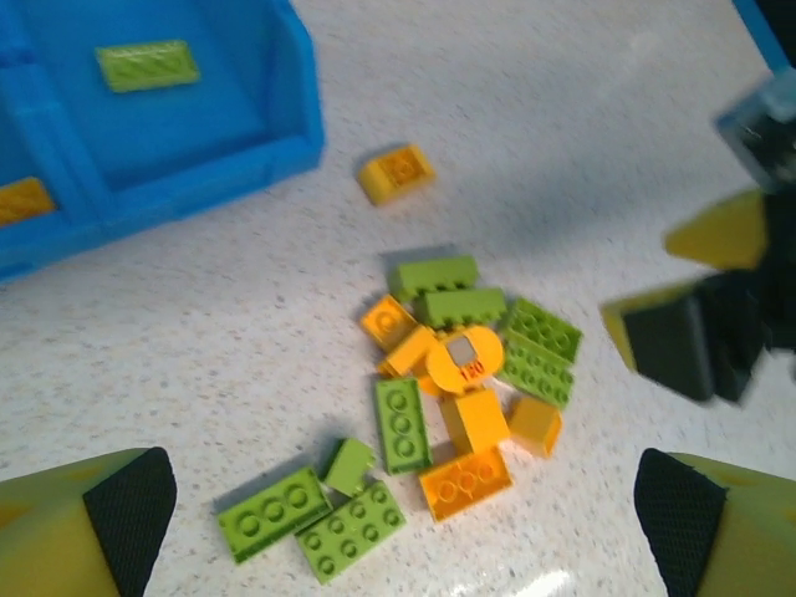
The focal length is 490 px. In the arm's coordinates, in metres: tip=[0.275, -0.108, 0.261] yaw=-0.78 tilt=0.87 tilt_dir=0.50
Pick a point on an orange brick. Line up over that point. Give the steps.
Orange brick: at (18, 200)
Spot straight below the gripper: (283, 474)
Offset right in the picture ~ -0.177 m
Offset up in the picture ~ 0.157 m
Picture right, in the arm's axes = (cos(yaw), sin(yaw)) = (cos(-0.78), sin(-0.78)) = (0.711, -0.703)
Picture up, in the arm's axes = (-sin(yaw), cos(yaw)) = (0.703, 0.711)
Move = offset right * picture right + offset up * picture up = -0.177 * (0.711, -0.703) + 0.157 * (0.703, 0.711) = (-0.015, 0.236) m
Goal = tip + move = (0.275, -0.108) + (-0.015, 0.236) = (0.260, 0.128) m
Distance to move = sqrt((-0.015)**2 + 0.236**2) = 0.236 m
Lined up already (within 0.02 m)? 0.236 >= 0.02, so no
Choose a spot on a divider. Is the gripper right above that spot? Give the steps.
Divider: at (50, 149)
Spot straight below the gripper: (283, 474)
Offset right in the picture ~ -0.138 m
Offset up in the picture ~ 0.153 m
Picture right, in the arm's axes = (cos(yaw), sin(yaw)) = (cos(-0.78), sin(-0.78)) = (0.711, -0.703)
Picture up, in the arm's axes = (-sin(yaw), cos(yaw)) = (0.703, 0.711)
Move = offset right * picture right + offset up * picture up = -0.138 * (0.711, -0.703) + 0.153 * (0.703, 0.711) = (0.009, 0.206) m
Goal = tip + move = (0.275, -0.108) + (0.009, 0.206) = (0.284, 0.098) m
Distance to move = sqrt(0.009**2 + 0.206**2) = 0.206 m
Lined up (within 0.02 m)? 0.206 >= 0.02, so no
